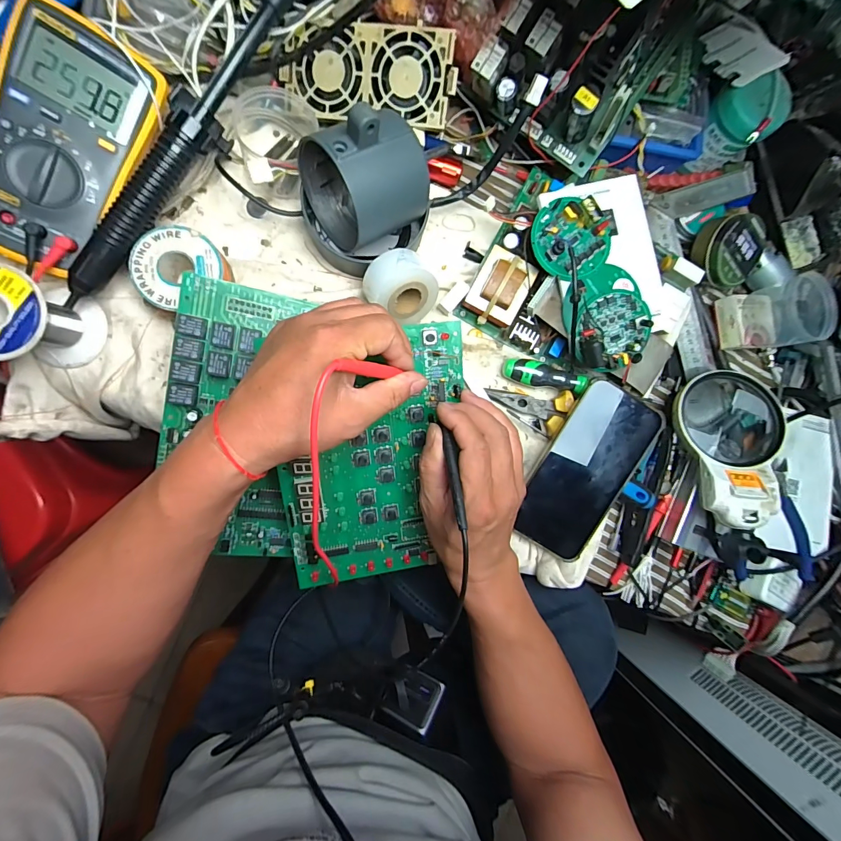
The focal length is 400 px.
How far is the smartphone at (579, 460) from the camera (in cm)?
36.6
